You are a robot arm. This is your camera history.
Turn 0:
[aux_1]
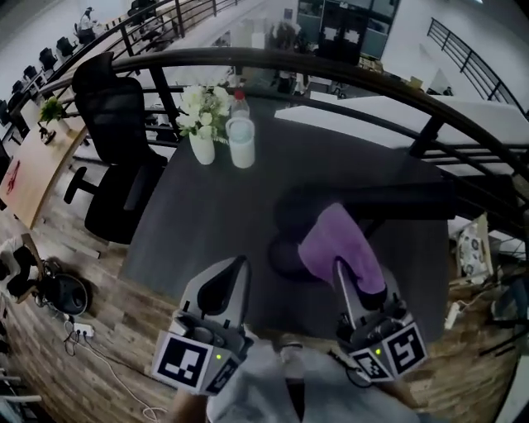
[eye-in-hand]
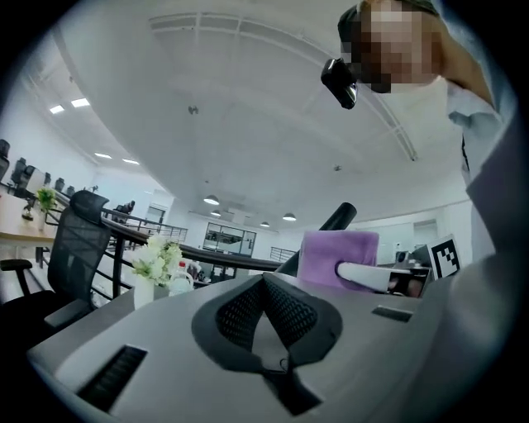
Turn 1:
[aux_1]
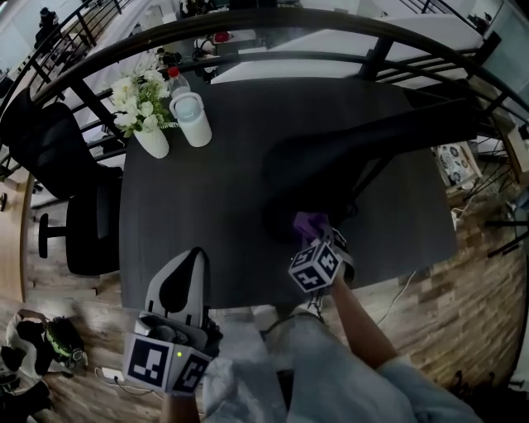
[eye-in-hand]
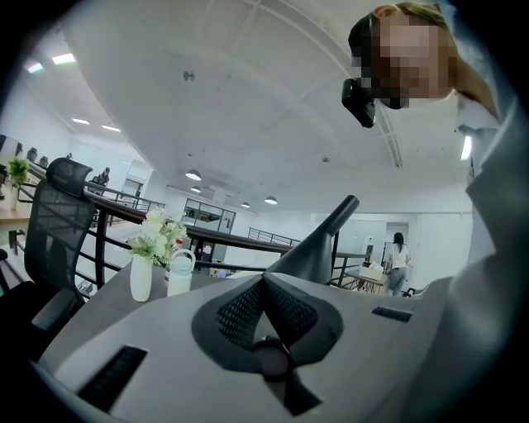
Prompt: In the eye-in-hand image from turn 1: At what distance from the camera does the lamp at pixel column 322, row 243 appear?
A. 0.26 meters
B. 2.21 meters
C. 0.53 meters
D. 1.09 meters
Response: A

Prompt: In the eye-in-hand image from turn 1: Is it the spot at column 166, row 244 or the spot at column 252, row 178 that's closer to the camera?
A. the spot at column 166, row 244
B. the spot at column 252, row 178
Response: A

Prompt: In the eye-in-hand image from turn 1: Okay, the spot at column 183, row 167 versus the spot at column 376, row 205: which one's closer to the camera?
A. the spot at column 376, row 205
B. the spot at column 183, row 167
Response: A

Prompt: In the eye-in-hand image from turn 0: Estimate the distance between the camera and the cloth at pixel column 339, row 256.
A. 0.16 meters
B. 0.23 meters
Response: A

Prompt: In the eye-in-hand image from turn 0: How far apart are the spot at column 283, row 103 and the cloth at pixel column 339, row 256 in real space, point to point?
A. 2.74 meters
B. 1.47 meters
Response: A

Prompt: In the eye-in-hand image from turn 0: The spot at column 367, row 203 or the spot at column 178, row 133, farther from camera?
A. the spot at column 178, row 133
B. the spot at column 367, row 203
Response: B

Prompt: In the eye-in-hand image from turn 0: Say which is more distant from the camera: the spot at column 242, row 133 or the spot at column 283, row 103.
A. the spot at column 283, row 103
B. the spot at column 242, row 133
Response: B

